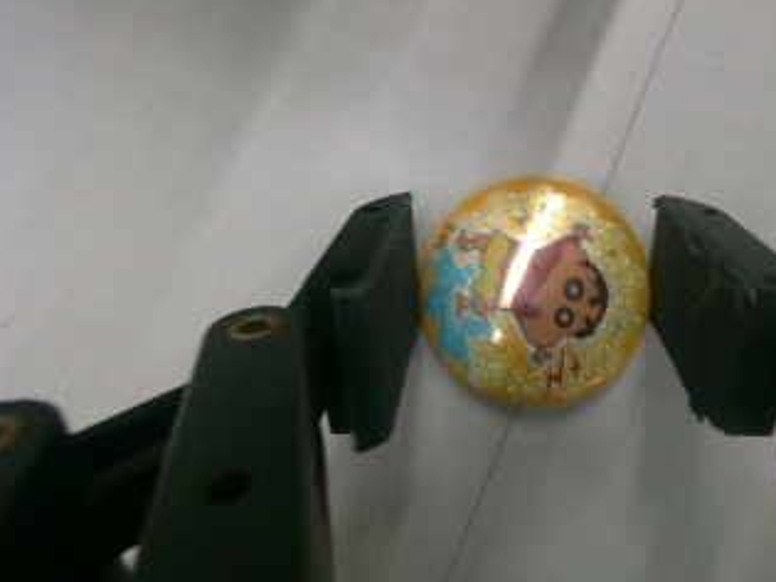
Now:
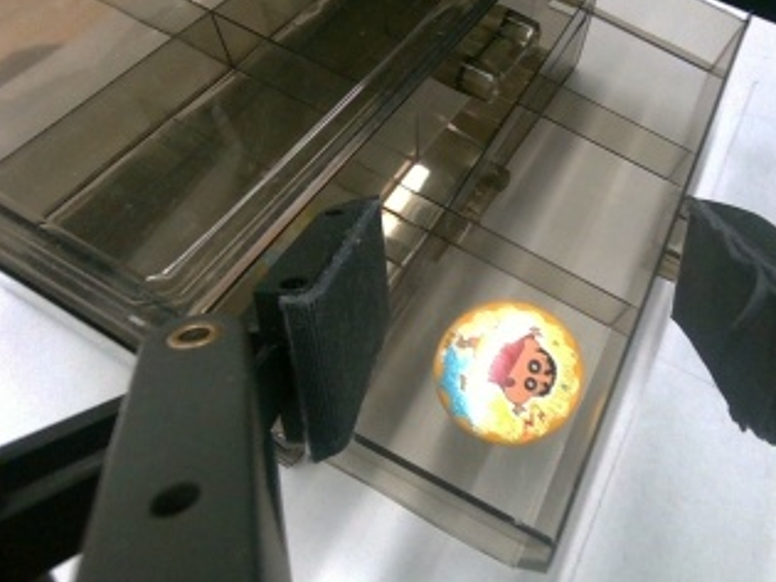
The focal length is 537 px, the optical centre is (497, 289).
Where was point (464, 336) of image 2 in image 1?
moved
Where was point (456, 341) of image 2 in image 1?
moved
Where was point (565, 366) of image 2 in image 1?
moved
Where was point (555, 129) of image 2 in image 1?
out of view
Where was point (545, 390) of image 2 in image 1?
moved
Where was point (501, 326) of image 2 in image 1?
moved
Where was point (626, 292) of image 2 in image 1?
out of view
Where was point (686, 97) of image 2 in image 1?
out of view
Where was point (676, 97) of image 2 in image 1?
out of view
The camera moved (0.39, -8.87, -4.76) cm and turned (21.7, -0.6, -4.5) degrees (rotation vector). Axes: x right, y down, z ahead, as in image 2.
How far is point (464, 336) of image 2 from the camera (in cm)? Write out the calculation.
Same point in image 1: it moved, so can't triangulate
Depth by eye ≈ 16.1 cm
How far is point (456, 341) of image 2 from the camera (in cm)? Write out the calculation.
Same point in image 1: it moved, so can't triangulate
Depth by eye ≈ 16.1 cm
